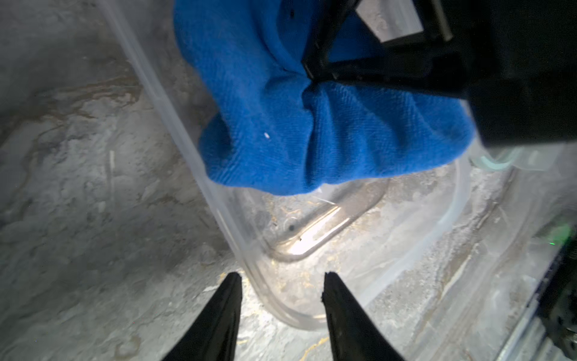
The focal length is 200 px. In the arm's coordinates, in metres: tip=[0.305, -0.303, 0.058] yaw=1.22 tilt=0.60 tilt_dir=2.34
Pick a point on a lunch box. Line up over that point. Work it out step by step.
Lunch box: pixel (300, 247)
Spot straight below the gripper: (265, 254)
Gap right in the picture ~ 0.026 m
Gap up in the picture ~ 0.002 m
Picture right, in the arm's axes = (cos(yaw), sin(yaw)) = (cos(1.22), sin(1.22)) = (0.344, 0.939)
Picture up, in the arm's axes = (-sin(yaw), cos(yaw)) = (-0.939, 0.344)
Move = gap right * picture right + gap up * picture up = 0.026 * (0.344, 0.939) + 0.002 * (-0.939, 0.344) = (0.007, 0.025) m
Goal = tip + move = (0.305, -0.303) + (0.007, 0.025) = (0.312, -0.278) m
Length of the move = sqrt(0.007**2 + 0.025**2) = 0.026 m
Already lined up (within 0.02 m)? 0.026 >= 0.02, so no
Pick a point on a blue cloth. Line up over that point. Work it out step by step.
Blue cloth: pixel (280, 140)
Spot straight below the gripper: (265, 254)
Gap right in the picture ~ -0.002 m
Gap up in the picture ~ 0.064 m
Picture right, in the arm's axes = (cos(yaw), sin(yaw)) = (cos(1.22), sin(1.22)) = (0.344, 0.939)
Picture up, in the arm's axes = (-sin(yaw), cos(yaw)) = (-0.939, 0.344)
Move = gap right * picture right + gap up * picture up = -0.002 * (0.344, 0.939) + 0.064 * (-0.939, 0.344) = (-0.061, 0.020) m
Goal = tip + move = (0.305, -0.303) + (-0.061, 0.020) = (0.244, -0.283) m
Length of the move = sqrt((-0.061)**2 + 0.020**2) = 0.064 m
Already lined up (within 0.02 m)? 0.064 >= 0.02, so no
